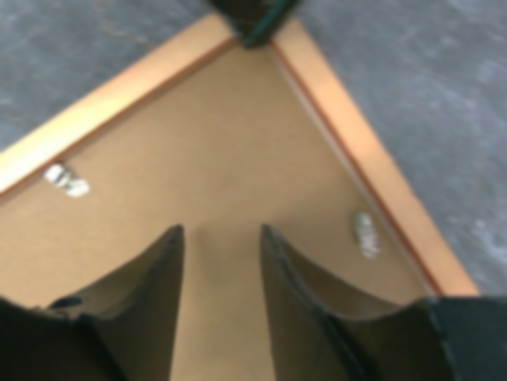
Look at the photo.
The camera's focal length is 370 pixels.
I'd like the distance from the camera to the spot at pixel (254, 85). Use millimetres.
173
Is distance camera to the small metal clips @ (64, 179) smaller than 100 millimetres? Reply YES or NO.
NO
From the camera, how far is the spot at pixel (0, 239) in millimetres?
161
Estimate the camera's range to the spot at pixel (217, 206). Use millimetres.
172
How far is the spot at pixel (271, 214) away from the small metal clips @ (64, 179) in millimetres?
98
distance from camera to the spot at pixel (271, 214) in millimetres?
176
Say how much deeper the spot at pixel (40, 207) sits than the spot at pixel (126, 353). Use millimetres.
101
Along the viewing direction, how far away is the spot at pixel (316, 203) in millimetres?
179
